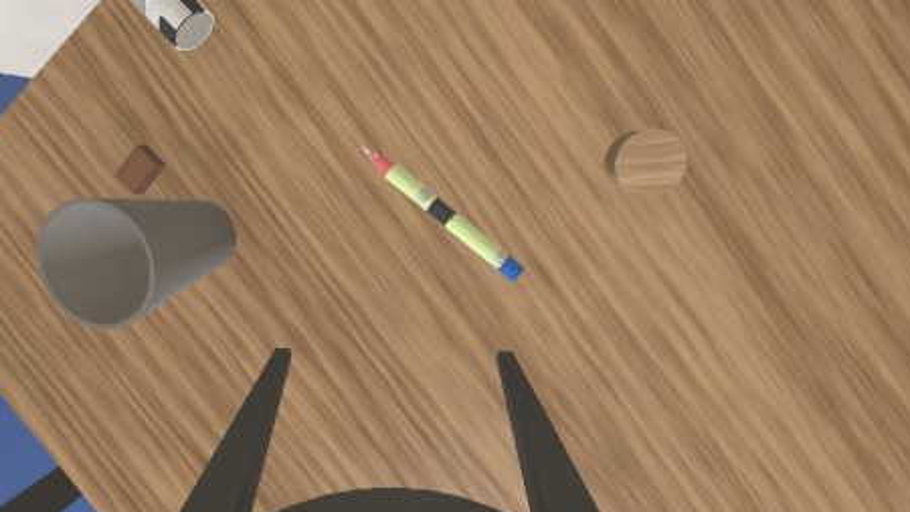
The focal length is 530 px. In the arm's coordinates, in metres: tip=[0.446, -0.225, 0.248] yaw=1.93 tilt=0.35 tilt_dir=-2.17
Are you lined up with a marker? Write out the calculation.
Marker: pixel (447, 217)
Going straight down, the gripper lands at: (454, 252)
Gap right in the picture ≈ -0.004 m
Gap up in the picture ≈ 0.025 m
Picture right, in the arm's axes = (cos(yaw), sin(yaw)) = (cos(1.93), sin(1.93)) = (-0.352, 0.936)
Picture up, in the arm's axes = (-sin(yaw), cos(yaw)) = (-0.936, -0.352)
Move = gap right × picture right + gap up × picture up = -0.004 × (-0.352, 0.936) + 0.025 × (-0.936, -0.352) = (-0.022, -0.013) m
Target = tip + move = (0.446, -0.225) + (-0.022, -0.013) = (0.424, -0.238) m
Length of the move = √((-0.022)² + (-0.013)²) = 0.026 m
Lined up (within 0.02 m)? 0.026 ≥ 0.02, so no
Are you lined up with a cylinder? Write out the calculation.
Cylinder: pixel (646, 162)
Going straight down, the gripper lands at: (454, 252)
Gap right in the picture ≈ 0.108 m
Gap up in the picture ≈ 0.064 m
Picture right, in the arm's axes = (cos(yaw), sin(yaw)) = (cos(1.93), sin(1.93)) = (-0.352, 0.936)
Picture up, in the arm's axes = (-sin(yaw), cos(yaw)) = (-0.936, -0.352)
Move = gap right × picture right + gap up × picture up = 0.108 × (-0.352, 0.936) + 0.064 × (-0.936, -0.352) = (-0.098, 0.079) m
Target = tip + move = (0.446, -0.225) + (-0.098, 0.079) = (0.348, -0.146) m
Length of the move = √((-0.098)² + 0.079²) = 0.126 m
Lined up (within 0.02 m)? 0.126 ≥ 0.02, so no
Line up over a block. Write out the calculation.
Block: pixel (140, 171)
Going straight down, the gripper lands at: (454, 252)
Gap right in the picture ≈ -0.230 m
Gap up in the picture ≈ 0.049 m
Picture right, in the arm's axes = (cos(yaw), sin(yaw)) = (cos(1.93), sin(1.93)) = (-0.352, 0.936)
Picture up, in the arm's axes = (-sin(yaw), cos(yaw)) = (-0.936, -0.352)
Move = gap right × picture right + gap up × picture up = -0.230 × (-0.352, 0.936) + 0.049 × (-0.936, -0.352) = (0.035, -0.233) m
Target = tip + move = (0.446, -0.225) + (0.035, -0.233) = (0.481, -0.458) m
Length of the move = √(0.035² + (-0.233)²) = 0.236 m
Lined up before moving (within 0.02 m)? 0.236 ≥ 0.02, so no
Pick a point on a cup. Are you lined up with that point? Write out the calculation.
Cup: pixel (114, 260)
Going straight down, the gripper lands at: (454, 252)
Gap right in the picture ≈ -0.218 m
Gap up in the picture ≈ -0.006 m
Picture right, in the arm's axes = (cos(yaw), sin(yaw)) = (cos(1.93), sin(1.93)) = (-0.352, 0.936)
Picture up, in the arm's axes = (-sin(yaw), cos(yaw)) = (-0.936, -0.352)
Move = gap right × picture right + gap up × picture up = -0.218 × (-0.352, 0.936) + (-0.006) × (-0.936, -0.352) = (0.082, -0.202) m
Target = tip + move = (0.446, -0.225) + (0.082, -0.202) = (0.528, -0.427) m
Length of the move = √(0.082² + (-0.202)²) = 0.218 m
Lined up (within 0.02 m)? 0.218 ≥ 0.02, so no
